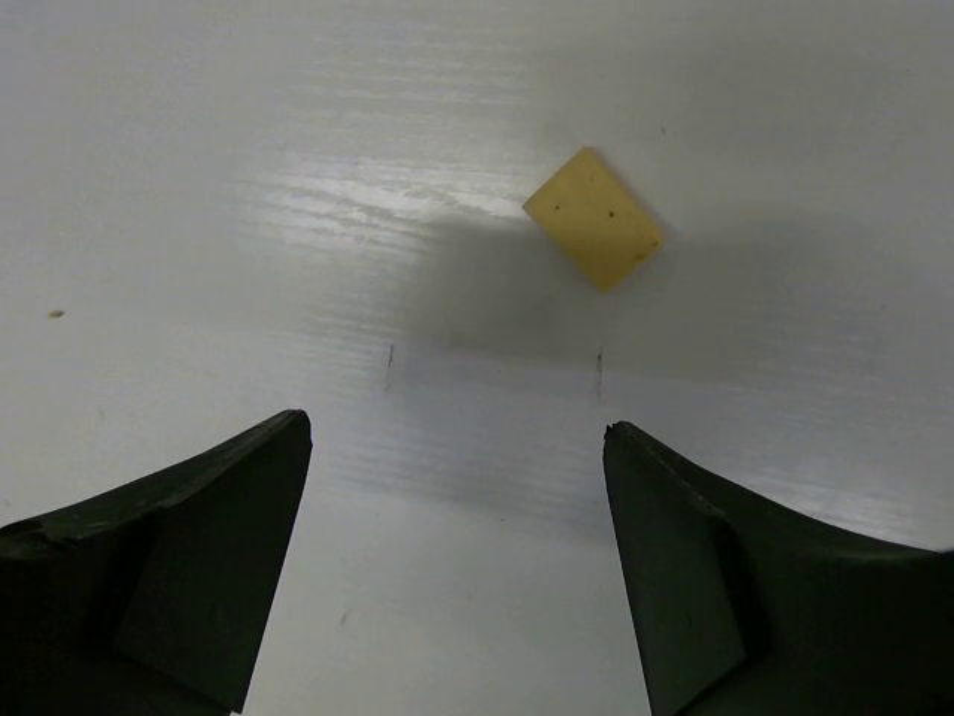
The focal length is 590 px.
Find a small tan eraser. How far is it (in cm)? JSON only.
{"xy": [585, 209], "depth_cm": 15.2}
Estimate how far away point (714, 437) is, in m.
0.176
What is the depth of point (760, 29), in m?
0.142
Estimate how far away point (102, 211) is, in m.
0.184
